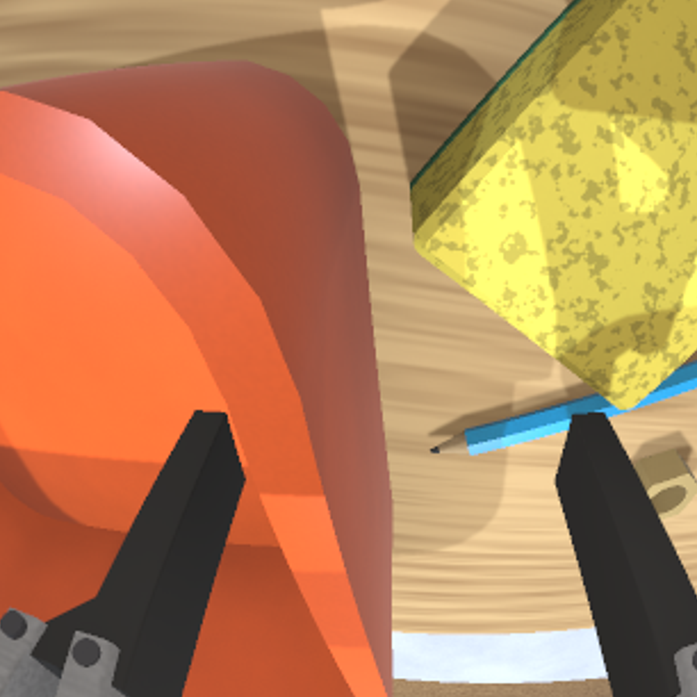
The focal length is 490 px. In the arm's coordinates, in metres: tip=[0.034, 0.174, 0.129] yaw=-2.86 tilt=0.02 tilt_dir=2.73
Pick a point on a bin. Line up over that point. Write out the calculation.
Bin: at (101, 379)
Going straight down, the gripper lands at: (398, 358)
Error right in the picture ~ -0.097 m
Error up in the picture ~ -0.008 m
Picture right, in the arm's axes = (cos(yaw), sin(yaw)) = (cos(-2.86), sin(-2.86)) = (-0.961, -0.278)
Picture up, in the arm's axes = (-sin(yaw), cos(yaw)) = (0.278, -0.961)
Move = error right * picture right + error up * picture up = -0.097 * (-0.961, -0.278) + (-0.008) * (0.278, -0.961) = (0.091, 0.035) m
New position = tip + move = (0.034, 0.174) + (0.091, 0.035) = (0.125, 0.209) m
Length of the move = sqrt(0.091**2 + 0.035**2) = 0.097 m
Lined up before the move (within 0.02 m)? 0.097 >= 0.02, so no
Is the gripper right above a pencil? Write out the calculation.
Pencil: at (593, 402)
Going straight down, the gripper lands at: (398, 358)
Error right in the picture ~ 0.058 m
Error up in the picture ~ -0.014 m
Picture right, in the arm's axes = (cos(yaw), sin(yaw)) = (cos(-2.86), sin(-2.86)) = (-0.961, -0.278)
Picture up, in the arm's axes = (-sin(yaw), cos(yaw)) = (0.278, -0.961)
Move = error right * picture right + error up * picture up = 0.058 * (-0.961, -0.278) + (-0.014) * (0.278, -0.961) = (-0.060, -0.003) m
New position = tip + move = (0.034, 0.174) + (-0.060, -0.003) = (-0.026, 0.171) m
Length of the move = sqrt((-0.060)**2 + (-0.003)**2) = 0.060 m
Lined up (within 0.02 m)? 0.060 >= 0.02, so no
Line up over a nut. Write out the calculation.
Nut: at (666, 474)
Going straight down, the gripper lands at: (398, 358)
Error right in the picture ~ 0.094 m
Error up in the picture ~ -0.046 m
Picture right, in the arm's axes = (cos(yaw), sin(yaw)) = (cos(-2.86), sin(-2.86)) = (-0.961, -0.278)
Picture up, in the arm's axes = (-sin(yaw), cos(yaw)) = (0.278, -0.961)
Move = error right * picture right + error up * picture up = 0.094 * (-0.961, -0.278) + (-0.046) * (0.278, -0.961) = (-0.103, 0.018) m
New position = tip + move = (0.034, 0.174) + (-0.103, 0.018) = (-0.069, 0.192) m
Length of the move = sqrt((-0.103)**2 + 0.018**2) = 0.105 m
Lined up before the move (within 0.02 m)? 0.105 >= 0.02, so no
